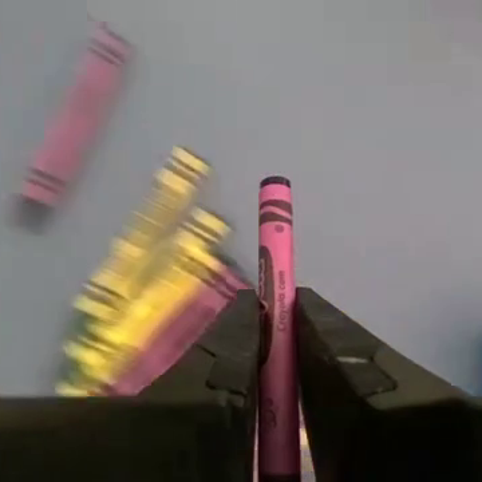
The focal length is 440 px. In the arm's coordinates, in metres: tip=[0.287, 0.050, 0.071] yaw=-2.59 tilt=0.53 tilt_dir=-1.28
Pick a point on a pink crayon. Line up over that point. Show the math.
Pink crayon: at (275, 280)
Where the gripper would land: (233, 309)
Gap right in the image ≈ -0.004 m
Gap up in the image ≈ 0.007 m
Image right, in the arm's axes = (cos(yaw), sin(yaw)) = (cos(-2.59), sin(-2.59)) = (-0.852, -0.524)
Image up, in the arm's axes = (-sin(yaw), cos(yaw)) = (0.524, -0.852)
Move = gap right · image right + gap up · image up = -0.004 · (-0.852, -0.524) + 0.007 · (0.524, -0.852) = (0.007, -0.004) m
New position = tip + move = (0.287, 0.050) + (0.007, -0.004) = (0.294, 0.046) m
Length of the move = √(0.007² + (-0.004)²) = 0.008 m
Lined up before the move (within 0.02 m)? 0.008 < 0.02, so yes
